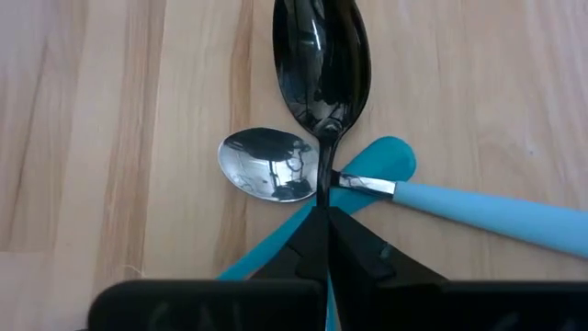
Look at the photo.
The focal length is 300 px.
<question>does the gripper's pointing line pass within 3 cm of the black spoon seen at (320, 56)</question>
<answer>No.</answer>
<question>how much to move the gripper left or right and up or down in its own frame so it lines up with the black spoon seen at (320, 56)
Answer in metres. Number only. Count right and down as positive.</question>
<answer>[-0.001, -0.055]</answer>
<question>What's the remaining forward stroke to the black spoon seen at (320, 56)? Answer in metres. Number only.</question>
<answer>0.025</answer>
